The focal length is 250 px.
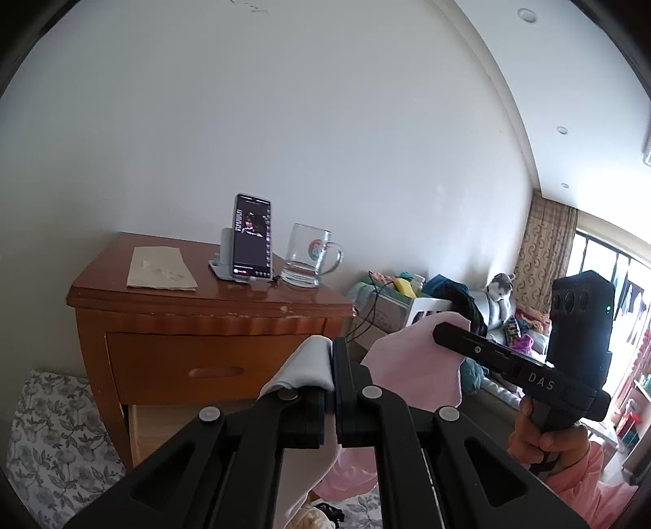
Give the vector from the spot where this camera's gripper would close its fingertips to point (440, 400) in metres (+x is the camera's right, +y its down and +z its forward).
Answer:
(0.097, 0.066, 0.044)

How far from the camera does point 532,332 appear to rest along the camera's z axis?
2.27m

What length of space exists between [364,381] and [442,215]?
1.38 meters

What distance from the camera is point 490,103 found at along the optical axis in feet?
4.13

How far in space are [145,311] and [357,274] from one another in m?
0.85

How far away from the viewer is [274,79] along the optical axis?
1.835 feet

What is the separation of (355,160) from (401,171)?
0.870ft

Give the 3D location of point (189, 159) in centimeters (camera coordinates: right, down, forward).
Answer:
(-35.5, -31.6, 53.3)

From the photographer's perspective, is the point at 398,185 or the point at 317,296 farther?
the point at 398,185

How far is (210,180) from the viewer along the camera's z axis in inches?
23.21

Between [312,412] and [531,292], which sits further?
[531,292]

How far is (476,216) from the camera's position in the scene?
1512 millimetres

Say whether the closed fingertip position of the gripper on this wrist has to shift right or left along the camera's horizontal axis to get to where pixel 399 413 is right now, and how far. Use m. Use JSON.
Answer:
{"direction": "right", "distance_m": 0.023}

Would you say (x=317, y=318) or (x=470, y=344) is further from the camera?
(x=317, y=318)

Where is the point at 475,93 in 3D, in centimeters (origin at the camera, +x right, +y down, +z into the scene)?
(103.8, -128.4, 111.7)

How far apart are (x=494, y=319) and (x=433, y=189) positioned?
56.04 inches

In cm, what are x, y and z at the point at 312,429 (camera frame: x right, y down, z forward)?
(-0.4, 4.5, 6.6)

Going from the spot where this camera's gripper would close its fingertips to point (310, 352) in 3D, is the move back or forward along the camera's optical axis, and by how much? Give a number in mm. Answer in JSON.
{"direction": "back", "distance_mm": 27}

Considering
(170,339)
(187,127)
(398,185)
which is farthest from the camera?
(398,185)

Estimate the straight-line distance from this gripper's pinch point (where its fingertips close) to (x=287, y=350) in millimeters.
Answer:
338

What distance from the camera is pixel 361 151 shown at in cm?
82.6

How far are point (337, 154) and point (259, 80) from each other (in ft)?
1.21

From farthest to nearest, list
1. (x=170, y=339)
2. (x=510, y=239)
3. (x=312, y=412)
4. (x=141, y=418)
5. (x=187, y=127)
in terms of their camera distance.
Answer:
(x=510, y=239), (x=187, y=127), (x=141, y=418), (x=170, y=339), (x=312, y=412)

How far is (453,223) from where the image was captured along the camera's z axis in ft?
4.38

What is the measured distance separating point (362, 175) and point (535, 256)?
342.4 cm

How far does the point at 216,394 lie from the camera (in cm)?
38.7

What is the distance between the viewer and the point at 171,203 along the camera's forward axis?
21.60 inches
